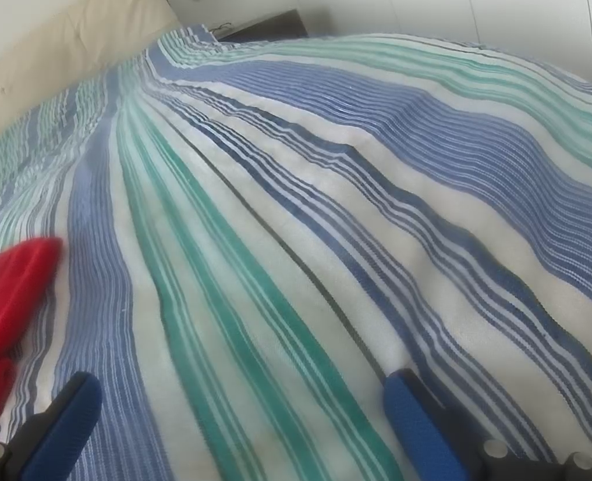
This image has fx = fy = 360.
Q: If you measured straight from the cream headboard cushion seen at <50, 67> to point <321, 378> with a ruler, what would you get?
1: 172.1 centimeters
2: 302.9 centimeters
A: 1: 172.1 centimeters
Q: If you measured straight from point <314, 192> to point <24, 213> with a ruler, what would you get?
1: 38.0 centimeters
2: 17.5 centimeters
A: 1: 38.0 centimeters
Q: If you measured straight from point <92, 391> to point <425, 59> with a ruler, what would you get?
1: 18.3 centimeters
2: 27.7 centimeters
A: 2: 27.7 centimeters
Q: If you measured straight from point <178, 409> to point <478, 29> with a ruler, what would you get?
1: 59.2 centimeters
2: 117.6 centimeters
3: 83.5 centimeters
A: 2: 117.6 centimeters
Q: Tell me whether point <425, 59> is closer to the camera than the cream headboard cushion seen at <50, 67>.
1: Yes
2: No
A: 1: Yes
